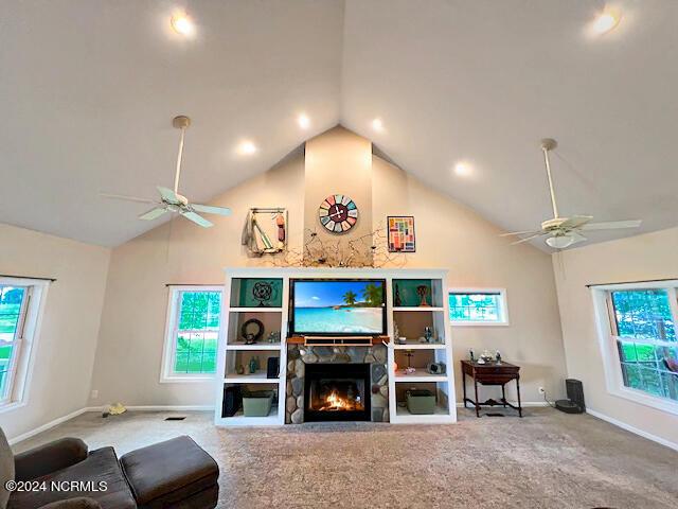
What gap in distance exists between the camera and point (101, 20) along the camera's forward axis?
88.7 inches

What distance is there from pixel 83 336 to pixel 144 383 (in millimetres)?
1193

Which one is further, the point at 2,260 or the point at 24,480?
the point at 2,260

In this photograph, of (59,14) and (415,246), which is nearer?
(59,14)

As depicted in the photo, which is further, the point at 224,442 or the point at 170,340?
the point at 170,340

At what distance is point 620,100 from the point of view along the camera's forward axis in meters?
2.54

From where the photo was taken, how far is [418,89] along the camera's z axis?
3.61 m

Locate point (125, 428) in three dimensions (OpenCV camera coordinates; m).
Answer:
(-2.91, 2.37, 3.92)

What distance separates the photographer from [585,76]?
99.3 inches

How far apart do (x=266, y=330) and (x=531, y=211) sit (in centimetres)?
467

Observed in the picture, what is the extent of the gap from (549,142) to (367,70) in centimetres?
239

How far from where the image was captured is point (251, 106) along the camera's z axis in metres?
3.83

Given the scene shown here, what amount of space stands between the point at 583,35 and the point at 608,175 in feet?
5.63

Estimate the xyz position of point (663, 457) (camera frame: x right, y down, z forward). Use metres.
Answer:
(3.60, 2.25, 3.19)

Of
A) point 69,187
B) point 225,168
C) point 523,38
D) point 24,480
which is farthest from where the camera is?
point 225,168

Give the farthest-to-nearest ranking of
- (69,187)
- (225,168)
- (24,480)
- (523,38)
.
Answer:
(225,168) → (69,187) → (523,38) → (24,480)

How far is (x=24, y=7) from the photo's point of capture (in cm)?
201

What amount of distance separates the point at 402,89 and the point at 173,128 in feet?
9.50

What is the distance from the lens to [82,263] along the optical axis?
14.8 ft

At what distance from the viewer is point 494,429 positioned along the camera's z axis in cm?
396

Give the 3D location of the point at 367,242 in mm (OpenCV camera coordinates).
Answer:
(495, -215, 5074)

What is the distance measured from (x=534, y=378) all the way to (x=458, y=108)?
4.58 meters

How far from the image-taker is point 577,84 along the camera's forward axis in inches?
103
